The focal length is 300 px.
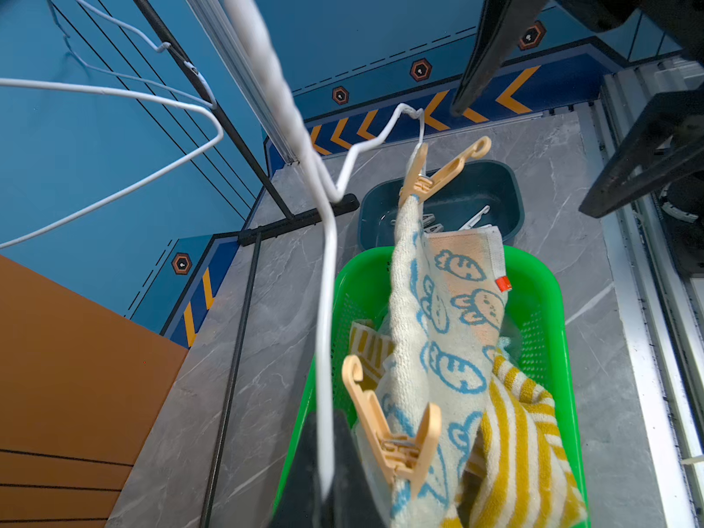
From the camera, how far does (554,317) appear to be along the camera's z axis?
317 mm

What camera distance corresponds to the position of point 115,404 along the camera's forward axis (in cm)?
48.1

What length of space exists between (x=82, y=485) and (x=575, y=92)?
3.635 ft

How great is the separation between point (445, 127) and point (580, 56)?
10.30 inches

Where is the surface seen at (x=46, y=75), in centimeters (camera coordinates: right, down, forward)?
(-45.3, -26.2, 39.8)

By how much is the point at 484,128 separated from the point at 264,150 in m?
0.57

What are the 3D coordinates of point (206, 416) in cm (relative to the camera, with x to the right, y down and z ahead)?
(-25.9, 25.3, 50.9)

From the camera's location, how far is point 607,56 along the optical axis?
0.58 meters

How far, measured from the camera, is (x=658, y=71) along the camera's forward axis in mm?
559

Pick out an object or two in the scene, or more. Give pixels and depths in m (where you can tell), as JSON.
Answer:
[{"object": "hanger", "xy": [328, 297]}, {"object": "dark bin", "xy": [504, 183], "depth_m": 0.493}]

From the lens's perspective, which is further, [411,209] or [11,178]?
[11,178]

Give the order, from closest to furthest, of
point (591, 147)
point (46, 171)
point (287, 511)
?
point (287, 511) → point (46, 171) → point (591, 147)

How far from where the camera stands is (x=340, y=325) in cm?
41.7

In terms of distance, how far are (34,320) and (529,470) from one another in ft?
2.00

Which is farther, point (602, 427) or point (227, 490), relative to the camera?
point (227, 490)

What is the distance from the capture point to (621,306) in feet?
1.32

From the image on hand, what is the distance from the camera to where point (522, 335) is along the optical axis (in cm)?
38.9

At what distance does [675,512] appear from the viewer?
0.30 meters
